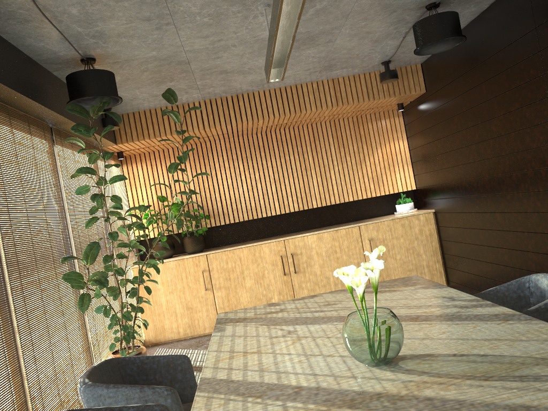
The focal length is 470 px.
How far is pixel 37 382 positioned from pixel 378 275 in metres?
3.08

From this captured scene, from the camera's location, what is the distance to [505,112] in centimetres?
519

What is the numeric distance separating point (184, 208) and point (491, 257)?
15.5ft

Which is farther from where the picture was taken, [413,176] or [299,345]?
[413,176]

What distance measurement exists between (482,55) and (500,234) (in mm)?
2121

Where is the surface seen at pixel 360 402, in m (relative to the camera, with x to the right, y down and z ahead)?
(0.35, 0.79, 1.90)

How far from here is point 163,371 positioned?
3.39 metres

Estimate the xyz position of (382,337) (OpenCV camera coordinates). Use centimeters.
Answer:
(49, 60, 216)

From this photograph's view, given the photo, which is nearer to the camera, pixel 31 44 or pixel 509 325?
pixel 509 325

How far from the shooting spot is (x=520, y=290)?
353 centimetres

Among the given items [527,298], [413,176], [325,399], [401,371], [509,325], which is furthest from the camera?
[413,176]

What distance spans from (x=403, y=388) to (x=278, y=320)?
1647 millimetres

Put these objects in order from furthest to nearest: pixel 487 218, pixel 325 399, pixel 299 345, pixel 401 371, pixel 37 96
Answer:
pixel 487 218 → pixel 37 96 → pixel 299 345 → pixel 401 371 → pixel 325 399

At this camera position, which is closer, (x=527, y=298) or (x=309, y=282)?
(x=527, y=298)

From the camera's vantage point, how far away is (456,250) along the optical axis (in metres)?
7.09

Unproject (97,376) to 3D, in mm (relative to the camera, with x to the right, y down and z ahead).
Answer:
(-1143, 1104, 3066)

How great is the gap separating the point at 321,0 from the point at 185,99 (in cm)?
303

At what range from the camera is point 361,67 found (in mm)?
6703

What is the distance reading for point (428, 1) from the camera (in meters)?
4.71

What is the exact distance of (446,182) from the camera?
7.00m

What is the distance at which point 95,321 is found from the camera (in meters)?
5.42

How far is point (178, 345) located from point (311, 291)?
2.18 meters

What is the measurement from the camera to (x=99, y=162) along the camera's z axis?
6.68m
